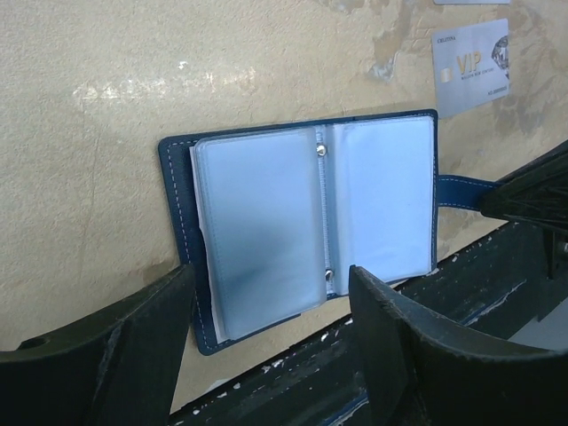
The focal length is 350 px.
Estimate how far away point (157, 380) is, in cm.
10.5
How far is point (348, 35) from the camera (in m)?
0.181
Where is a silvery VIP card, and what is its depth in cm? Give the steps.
Pixel: (470, 53)
Edge pixels: (469, 26), (475, 105)
Size in the image = √((475 - 469)² + (105 - 26)²) = 79 px
True size ≈ 5.3 cm
Depth = focal length · true size / size in the image = 350 · 5.3 / 79 = 23.5 cm
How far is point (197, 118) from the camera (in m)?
0.149
